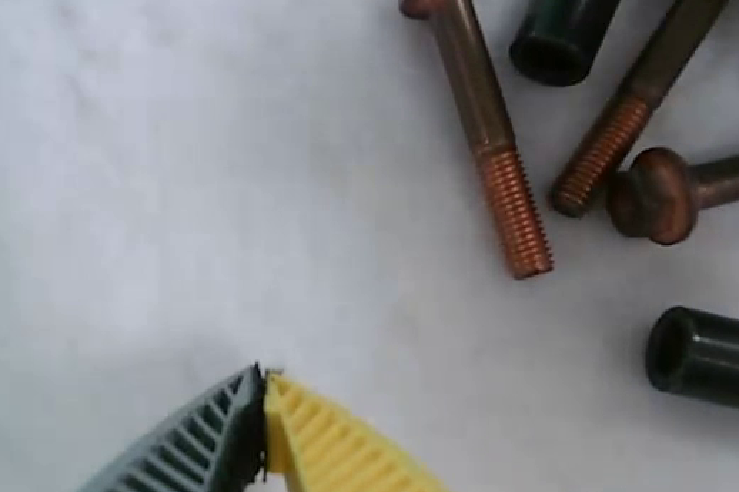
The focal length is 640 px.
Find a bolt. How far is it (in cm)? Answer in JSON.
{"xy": [478, 109], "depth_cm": 14.1}
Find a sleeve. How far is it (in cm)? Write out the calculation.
Location: (706, 354)
Edge pixels: (700, 398), (719, 315)
Apparent size = √((719 - 700)² + (398 - 315)²) = 85 px
Physical size ≈ 1.7 cm
Distance = focal length · physical size / apparent size = 640 · 1.7 / 85 = 12.8 cm
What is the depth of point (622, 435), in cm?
13.7
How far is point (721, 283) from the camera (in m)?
0.141
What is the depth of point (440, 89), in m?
0.153
